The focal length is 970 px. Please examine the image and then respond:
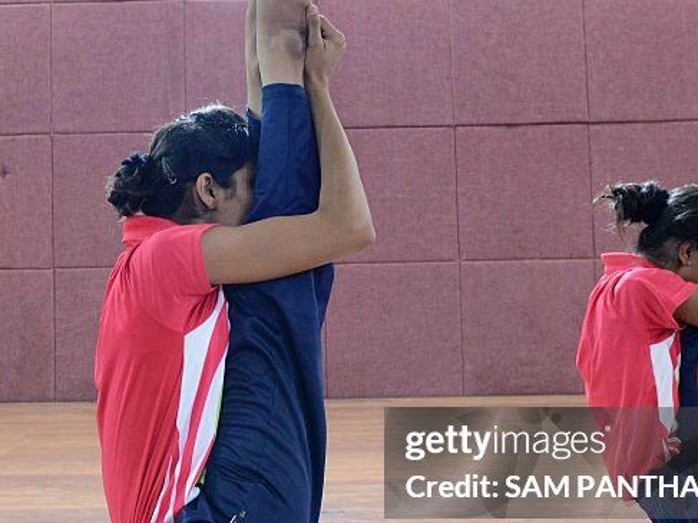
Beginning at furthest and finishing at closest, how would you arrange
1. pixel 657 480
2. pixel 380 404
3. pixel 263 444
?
pixel 380 404
pixel 657 480
pixel 263 444

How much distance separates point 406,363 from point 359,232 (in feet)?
13.3

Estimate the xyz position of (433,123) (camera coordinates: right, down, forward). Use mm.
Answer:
(451, -749, 5447)

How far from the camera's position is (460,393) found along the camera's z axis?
17.4 ft

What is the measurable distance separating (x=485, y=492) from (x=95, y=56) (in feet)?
12.2

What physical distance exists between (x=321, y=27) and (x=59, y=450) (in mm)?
2367

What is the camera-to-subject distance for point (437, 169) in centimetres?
543

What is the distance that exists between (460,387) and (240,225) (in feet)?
13.5

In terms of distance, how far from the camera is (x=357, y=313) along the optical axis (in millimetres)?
5312

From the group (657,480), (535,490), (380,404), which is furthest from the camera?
(380,404)

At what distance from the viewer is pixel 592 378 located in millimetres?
2082

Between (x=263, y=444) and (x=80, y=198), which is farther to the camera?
(x=80, y=198)

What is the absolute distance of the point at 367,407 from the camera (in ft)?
15.7

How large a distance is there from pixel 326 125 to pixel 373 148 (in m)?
4.05

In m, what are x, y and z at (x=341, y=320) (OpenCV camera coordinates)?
(-0.04, 0.32, 5.30)

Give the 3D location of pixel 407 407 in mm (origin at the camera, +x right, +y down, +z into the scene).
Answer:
(275, 703, 4704)

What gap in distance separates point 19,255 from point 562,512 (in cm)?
373

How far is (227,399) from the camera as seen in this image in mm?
1360

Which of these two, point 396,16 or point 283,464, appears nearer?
point 283,464

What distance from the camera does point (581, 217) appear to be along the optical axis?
5.46 metres

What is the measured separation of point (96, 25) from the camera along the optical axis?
533cm

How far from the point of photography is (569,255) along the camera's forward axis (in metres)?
5.45

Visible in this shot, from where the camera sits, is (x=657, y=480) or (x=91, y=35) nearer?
(x=657, y=480)
